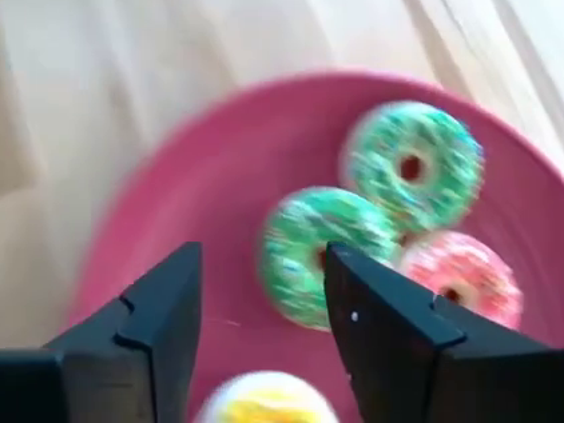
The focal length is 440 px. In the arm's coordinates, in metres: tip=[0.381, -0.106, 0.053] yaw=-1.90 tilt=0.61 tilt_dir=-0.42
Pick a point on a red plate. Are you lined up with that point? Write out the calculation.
Red plate: at (179, 196)
Going straight down, the gripper lands at: (241, 272)
Gap right in the picture ≈ -0.024 m
Gap up in the picture ≈ 0.028 m
Picture right, in the arm's axes = (cos(yaw), sin(yaw)) = (cos(-1.90), sin(-1.90)) = (-0.323, -0.946)
Picture up, in the arm's axes = (-sin(yaw), cos(yaw)) = (0.946, -0.323)
Move = gap right × picture right + gap up × picture up = -0.024 × (-0.323, -0.946) + 0.028 × (0.946, -0.323) = (0.034, 0.014) m
New position = tip + move = (0.381, -0.106) + (0.034, 0.014) = (0.415, -0.092) m
Distance to move = √(0.034² + 0.014²) = 0.037 m
Lined up (within 0.02 m)? 0.037 ≥ 0.02, so no
